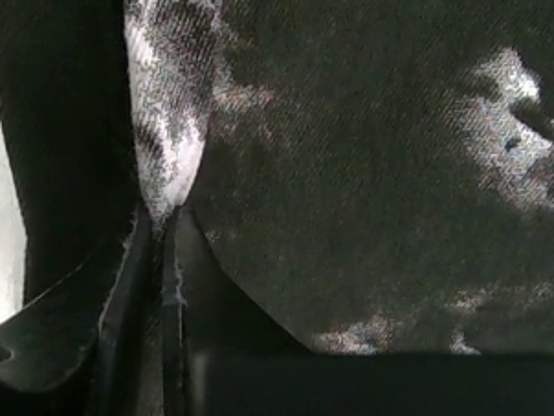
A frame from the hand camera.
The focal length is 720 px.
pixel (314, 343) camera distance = 17.4 centimetres
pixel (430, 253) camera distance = 16.5 centimetres
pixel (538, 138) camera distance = 15.6 centimetres
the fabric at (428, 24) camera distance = 13.8 centimetres
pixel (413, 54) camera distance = 14.0 centimetres
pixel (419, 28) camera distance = 13.8 centimetres
